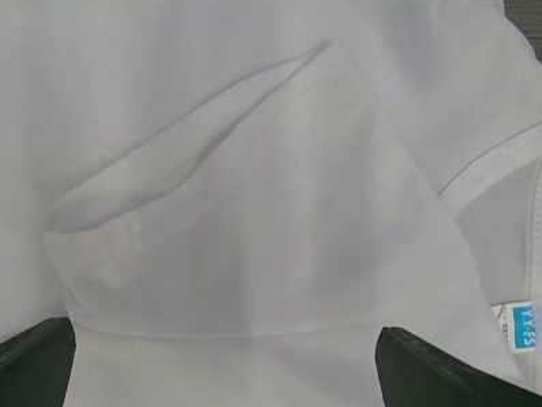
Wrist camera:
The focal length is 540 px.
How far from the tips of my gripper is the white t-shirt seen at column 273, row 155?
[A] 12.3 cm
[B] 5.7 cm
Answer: [A]
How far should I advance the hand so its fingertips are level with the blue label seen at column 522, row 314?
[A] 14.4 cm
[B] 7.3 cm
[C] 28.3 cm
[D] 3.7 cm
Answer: [B]
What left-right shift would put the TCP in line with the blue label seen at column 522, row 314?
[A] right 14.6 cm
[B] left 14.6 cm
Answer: [A]
